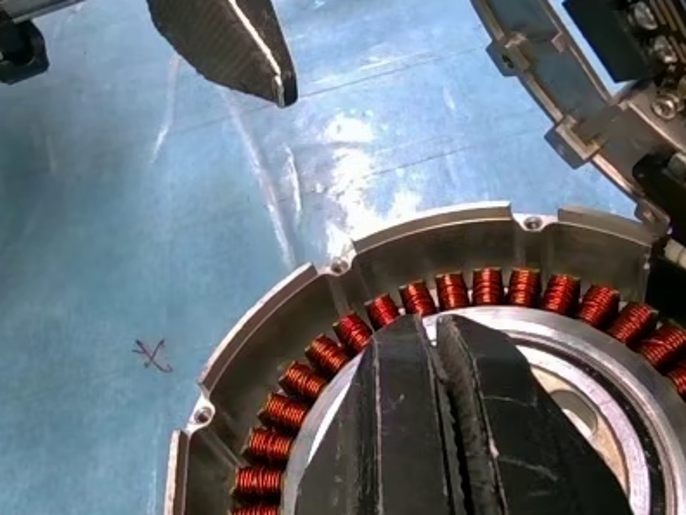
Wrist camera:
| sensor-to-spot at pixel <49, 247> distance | 20 centimetres |
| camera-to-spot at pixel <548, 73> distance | 10 centimetres |
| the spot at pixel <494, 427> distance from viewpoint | 7 centimetres |
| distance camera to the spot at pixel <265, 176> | 19 centimetres |
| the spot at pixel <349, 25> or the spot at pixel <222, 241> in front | the spot at pixel <222, 241> |
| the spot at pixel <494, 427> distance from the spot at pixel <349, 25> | 19 centimetres |
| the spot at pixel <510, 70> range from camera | 11 centimetres |
